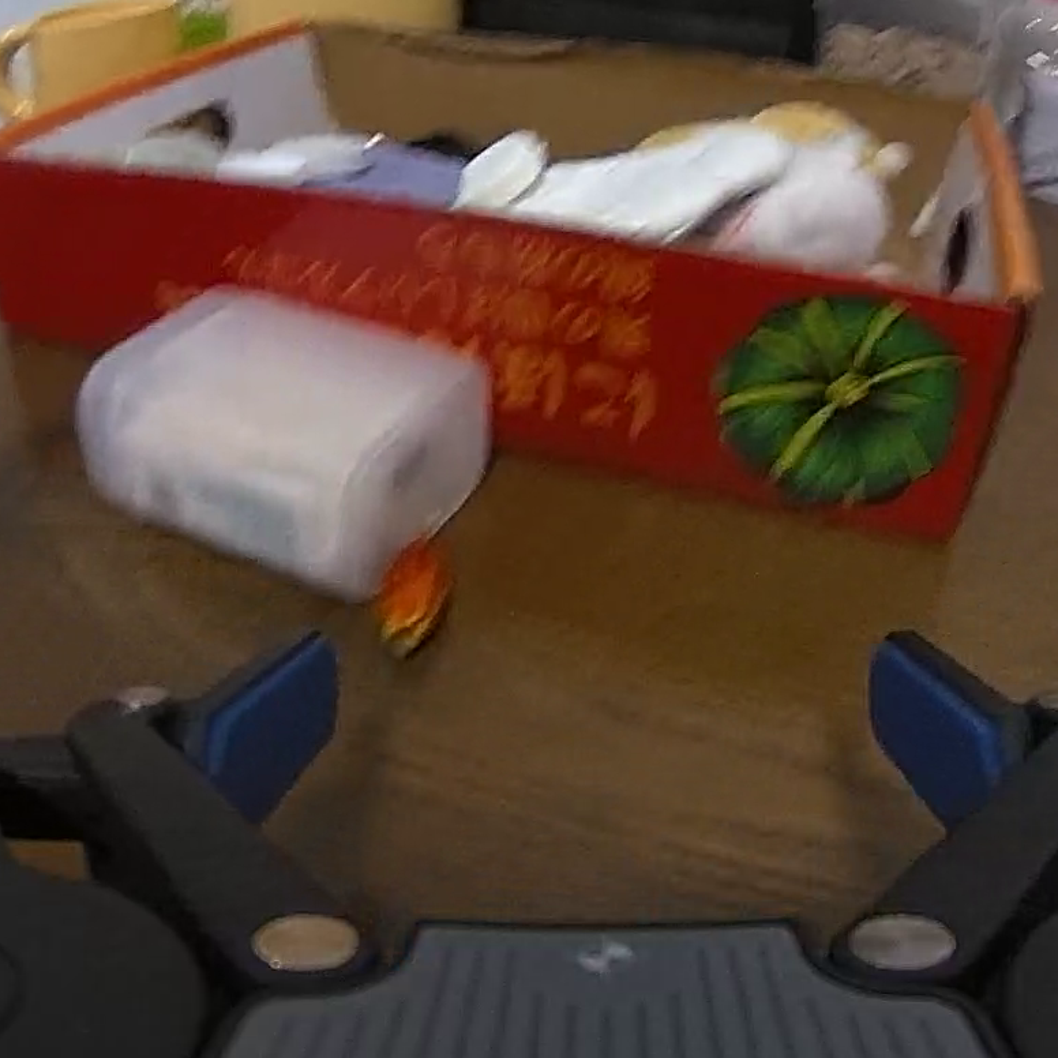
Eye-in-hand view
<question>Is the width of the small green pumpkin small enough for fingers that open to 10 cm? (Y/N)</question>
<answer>Y</answer>
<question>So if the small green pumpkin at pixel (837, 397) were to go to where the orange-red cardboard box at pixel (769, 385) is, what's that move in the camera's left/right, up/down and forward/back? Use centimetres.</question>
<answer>1.6 to the left, 0.3 up and 0.3 forward</answer>
